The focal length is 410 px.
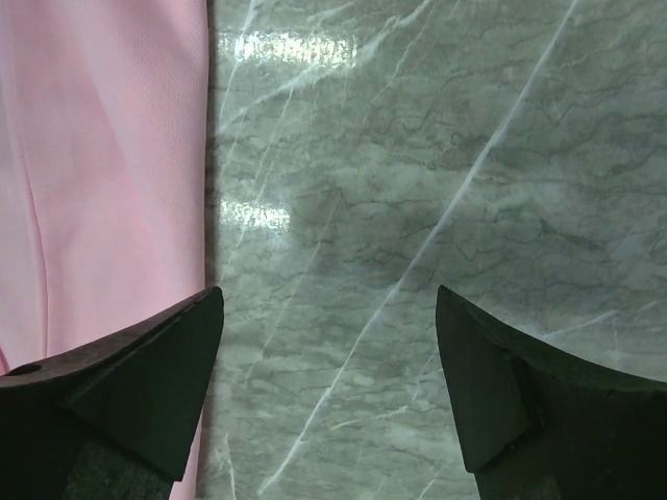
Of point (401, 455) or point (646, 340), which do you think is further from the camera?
point (401, 455)

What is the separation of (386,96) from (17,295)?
0.758 feet

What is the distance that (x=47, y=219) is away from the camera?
8.25 inches

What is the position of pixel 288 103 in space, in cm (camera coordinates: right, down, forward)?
(-2.2, -5.9, 16.8)

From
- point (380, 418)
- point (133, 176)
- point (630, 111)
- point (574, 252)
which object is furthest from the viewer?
point (380, 418)

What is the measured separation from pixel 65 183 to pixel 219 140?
8.7 centimetres

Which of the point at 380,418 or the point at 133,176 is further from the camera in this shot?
the point at 380,418

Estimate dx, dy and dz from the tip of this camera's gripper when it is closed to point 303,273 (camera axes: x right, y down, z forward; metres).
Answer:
(-0.012, -0.006, 0.044)

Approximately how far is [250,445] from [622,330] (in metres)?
0.203

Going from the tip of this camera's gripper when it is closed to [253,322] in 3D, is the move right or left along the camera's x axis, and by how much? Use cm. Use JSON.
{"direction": "left", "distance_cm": 3.9}

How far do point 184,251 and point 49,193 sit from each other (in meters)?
0.078

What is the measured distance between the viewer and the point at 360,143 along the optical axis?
16.8cm

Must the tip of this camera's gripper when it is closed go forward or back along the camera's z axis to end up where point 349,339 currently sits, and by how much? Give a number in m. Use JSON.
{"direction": "forward", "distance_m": 0.052}

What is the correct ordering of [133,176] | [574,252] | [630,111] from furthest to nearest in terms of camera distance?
[133,176], [574,252], [630,111]

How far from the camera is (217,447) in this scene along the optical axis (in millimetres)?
245

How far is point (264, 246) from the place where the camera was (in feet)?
0.631

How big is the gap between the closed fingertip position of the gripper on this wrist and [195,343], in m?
0.048

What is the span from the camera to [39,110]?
0.189 m

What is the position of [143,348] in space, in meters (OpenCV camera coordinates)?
(-0.045, 0.023, 0.091)

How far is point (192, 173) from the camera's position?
18.4cm

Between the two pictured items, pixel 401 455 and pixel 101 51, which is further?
pixel 401 455

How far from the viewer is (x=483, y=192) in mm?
166

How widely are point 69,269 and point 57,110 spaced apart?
0.081 m

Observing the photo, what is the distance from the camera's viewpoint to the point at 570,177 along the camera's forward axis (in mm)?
158

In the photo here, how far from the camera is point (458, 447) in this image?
21.2cm

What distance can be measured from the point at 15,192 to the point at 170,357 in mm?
171

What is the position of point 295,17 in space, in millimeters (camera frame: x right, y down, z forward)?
(-18, -89, 156)
